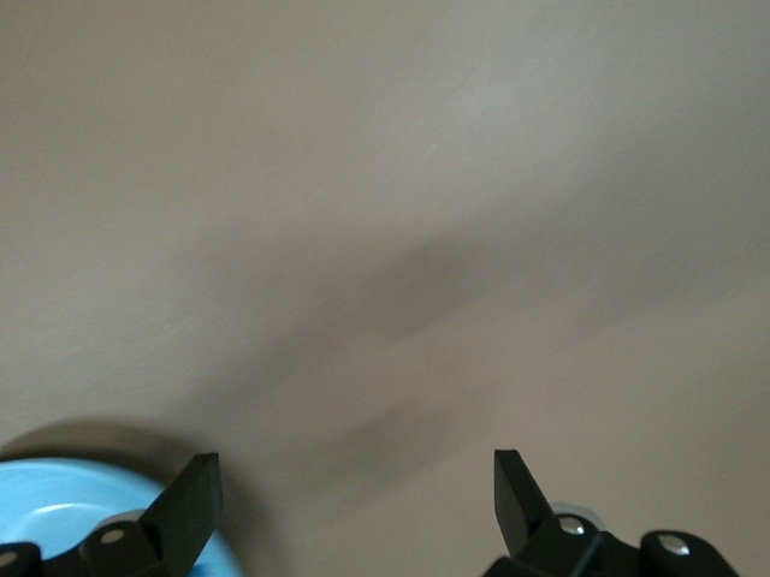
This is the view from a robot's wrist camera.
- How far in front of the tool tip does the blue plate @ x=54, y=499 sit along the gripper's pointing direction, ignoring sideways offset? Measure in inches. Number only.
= 3
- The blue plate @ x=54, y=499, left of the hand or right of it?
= left
